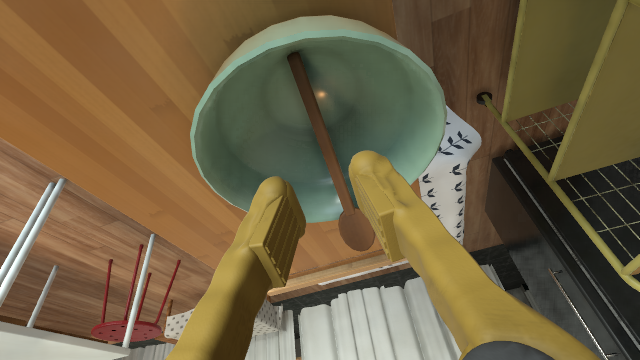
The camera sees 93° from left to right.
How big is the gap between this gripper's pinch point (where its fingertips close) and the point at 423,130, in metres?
0.081

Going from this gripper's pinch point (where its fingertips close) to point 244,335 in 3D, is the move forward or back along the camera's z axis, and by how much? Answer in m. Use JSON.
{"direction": "back", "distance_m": 0.047}

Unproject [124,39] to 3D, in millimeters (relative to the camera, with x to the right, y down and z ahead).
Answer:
(-106, -76, 167)

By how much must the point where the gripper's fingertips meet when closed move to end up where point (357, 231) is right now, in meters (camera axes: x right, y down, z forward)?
(0.023, 0.030, 0.078)

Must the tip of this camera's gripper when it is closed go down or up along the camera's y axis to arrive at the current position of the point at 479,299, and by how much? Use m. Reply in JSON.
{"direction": "down", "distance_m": 0.019}

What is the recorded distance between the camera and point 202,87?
0.195 meters

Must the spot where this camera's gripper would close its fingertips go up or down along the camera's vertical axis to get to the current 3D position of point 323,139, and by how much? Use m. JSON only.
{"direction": "up", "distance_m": 0.031}

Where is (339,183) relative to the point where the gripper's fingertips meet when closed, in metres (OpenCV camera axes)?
(0.010, -0.004, 0.066)

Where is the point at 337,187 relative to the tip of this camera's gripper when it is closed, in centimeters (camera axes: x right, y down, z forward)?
(0.9, -0.1, 6.7)

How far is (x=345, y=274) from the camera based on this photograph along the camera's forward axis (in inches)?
16.55

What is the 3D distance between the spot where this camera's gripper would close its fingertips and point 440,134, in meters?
0.077

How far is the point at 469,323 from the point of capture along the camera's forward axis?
0.061 m

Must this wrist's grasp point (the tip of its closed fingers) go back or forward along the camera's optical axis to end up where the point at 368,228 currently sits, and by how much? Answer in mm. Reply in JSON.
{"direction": "forward", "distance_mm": 76}

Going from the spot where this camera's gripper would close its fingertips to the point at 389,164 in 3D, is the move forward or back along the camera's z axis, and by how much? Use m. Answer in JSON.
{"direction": "back", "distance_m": 0.018}

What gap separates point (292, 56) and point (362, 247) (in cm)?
13.4

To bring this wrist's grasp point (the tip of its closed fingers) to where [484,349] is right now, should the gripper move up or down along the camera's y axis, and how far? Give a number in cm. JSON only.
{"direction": "down", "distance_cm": 2.3}

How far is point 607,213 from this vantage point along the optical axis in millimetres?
1273

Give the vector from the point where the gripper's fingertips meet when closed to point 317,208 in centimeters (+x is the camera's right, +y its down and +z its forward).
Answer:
(-0.5, 1.5, 8.6)

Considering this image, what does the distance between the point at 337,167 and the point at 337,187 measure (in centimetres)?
1.4
